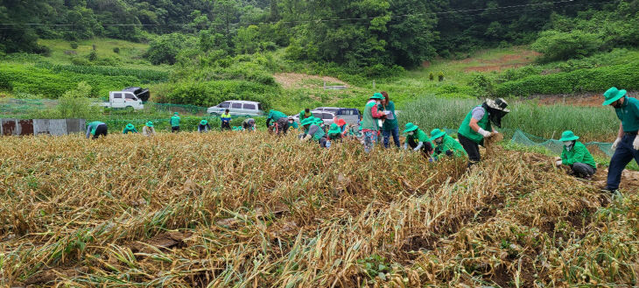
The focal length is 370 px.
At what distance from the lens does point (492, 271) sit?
238 centimetres

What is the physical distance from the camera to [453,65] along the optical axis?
139 ft

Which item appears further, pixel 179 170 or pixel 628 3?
pixel 628 3

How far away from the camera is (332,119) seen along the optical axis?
17.7 meters

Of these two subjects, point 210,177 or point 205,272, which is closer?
point 205,272

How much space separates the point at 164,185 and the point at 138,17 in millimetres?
67973

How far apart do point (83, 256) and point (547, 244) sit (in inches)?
133

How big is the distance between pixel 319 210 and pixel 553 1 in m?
52.6

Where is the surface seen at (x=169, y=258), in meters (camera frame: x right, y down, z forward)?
(-0.99, 0.75, 2.46)

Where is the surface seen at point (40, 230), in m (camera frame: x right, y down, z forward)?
(-2.40, 0.75, 3.22)

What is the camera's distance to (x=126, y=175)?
14.8 feet

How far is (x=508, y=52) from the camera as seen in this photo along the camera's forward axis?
41344 millimetres

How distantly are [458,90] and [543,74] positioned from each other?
7.31 meters

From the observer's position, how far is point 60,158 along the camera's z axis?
5.55m

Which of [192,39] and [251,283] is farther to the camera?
[192,39]

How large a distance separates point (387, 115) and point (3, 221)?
5.52m

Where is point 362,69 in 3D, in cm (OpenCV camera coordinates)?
(457, -785, 3944)

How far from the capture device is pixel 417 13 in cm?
4366

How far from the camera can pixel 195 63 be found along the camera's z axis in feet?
104

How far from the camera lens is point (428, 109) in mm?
13539

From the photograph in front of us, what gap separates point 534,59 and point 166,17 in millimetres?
60399

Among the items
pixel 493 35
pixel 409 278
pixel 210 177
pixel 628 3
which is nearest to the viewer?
pixel 409 278

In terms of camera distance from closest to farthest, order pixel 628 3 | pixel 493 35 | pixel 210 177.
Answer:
pixel 210 177
pixel 628 3
pixel 493 35
